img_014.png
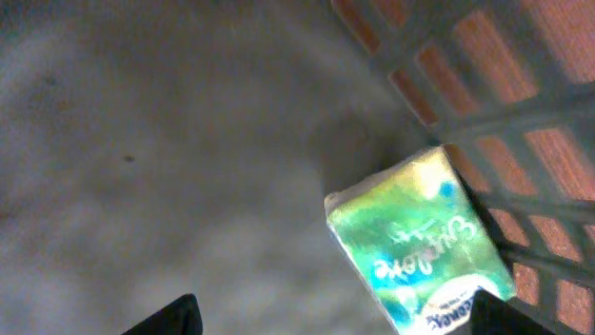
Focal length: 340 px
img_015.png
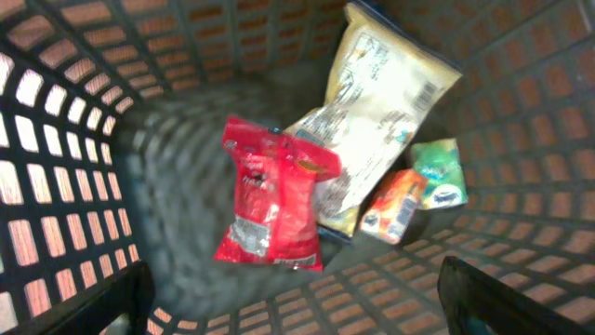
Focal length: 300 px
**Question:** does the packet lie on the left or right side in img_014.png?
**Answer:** right

